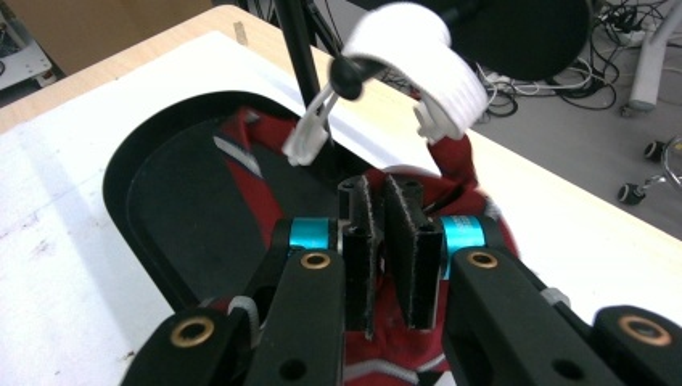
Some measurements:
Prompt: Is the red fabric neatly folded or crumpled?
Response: Crumpled

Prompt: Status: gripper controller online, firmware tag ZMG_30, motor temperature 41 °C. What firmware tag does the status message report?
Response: The status message reports firmware tag ZMG_30.

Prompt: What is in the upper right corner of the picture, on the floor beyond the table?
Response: There is a tangle of cables on the floor there, near some caster wheels.

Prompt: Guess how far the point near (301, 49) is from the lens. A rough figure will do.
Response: ~175 millimeters.

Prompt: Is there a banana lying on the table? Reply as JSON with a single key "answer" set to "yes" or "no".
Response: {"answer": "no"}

